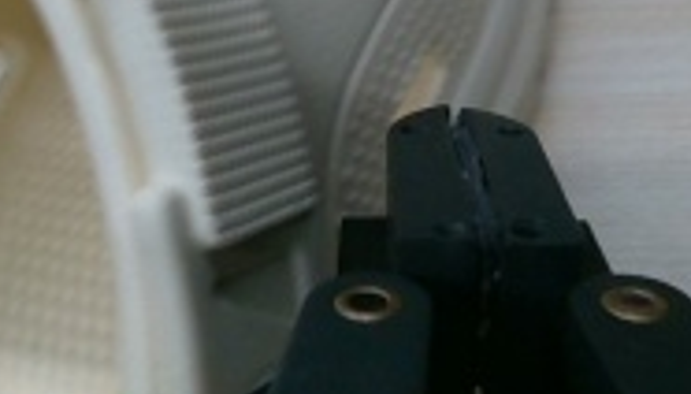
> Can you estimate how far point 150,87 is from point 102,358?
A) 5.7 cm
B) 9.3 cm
B
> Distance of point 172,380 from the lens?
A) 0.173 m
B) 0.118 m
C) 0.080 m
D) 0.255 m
C
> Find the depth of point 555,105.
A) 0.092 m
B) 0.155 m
B
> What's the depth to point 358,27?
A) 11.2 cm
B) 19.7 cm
A
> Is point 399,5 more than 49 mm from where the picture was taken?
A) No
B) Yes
B
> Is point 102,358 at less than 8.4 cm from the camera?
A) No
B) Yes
A
